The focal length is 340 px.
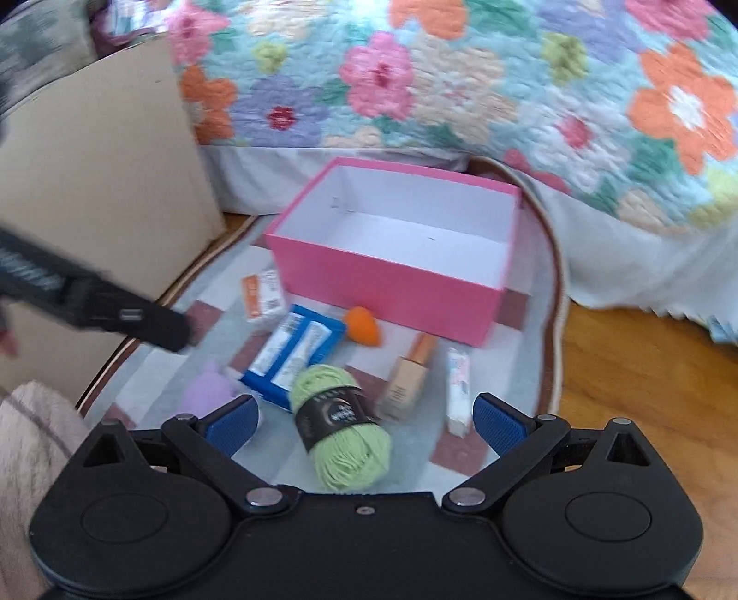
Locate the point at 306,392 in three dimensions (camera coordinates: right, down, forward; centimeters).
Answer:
(-5.4, 6.8, 31.0)

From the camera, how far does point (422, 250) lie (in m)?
0.52

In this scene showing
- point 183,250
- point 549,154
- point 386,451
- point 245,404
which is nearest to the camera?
point 245,404

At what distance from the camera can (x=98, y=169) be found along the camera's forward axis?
12.50 inches

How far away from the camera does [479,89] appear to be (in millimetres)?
349

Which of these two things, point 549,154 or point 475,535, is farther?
point 549,154

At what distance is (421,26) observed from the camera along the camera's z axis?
315 millimetres

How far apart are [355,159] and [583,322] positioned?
1.417 ft

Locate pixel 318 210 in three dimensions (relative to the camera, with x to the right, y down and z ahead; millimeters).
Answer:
(-72, -165, 509)

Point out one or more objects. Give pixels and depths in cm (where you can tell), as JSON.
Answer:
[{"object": "floral quilt", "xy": [461, 93], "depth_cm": 36.9}, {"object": "small white box", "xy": [459, 390], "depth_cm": 34.4}, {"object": "green yarn ball", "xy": [339, 425], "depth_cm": 28.2}, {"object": "purple plush", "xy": [208, 393]}, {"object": "empty pink box", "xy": [392, 286], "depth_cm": 39.0}, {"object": "blue packet", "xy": [295, 351], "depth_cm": 39.1}]

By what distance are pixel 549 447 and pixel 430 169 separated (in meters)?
0.47

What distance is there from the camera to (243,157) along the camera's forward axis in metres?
0.55

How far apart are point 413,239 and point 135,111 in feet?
1.55

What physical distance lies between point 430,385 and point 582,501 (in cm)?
35.1

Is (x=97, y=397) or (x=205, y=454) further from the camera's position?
(x=97, y=397)

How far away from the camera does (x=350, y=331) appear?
423 millimetres

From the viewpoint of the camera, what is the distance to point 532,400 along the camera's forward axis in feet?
1.23

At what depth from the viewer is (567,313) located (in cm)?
45.3
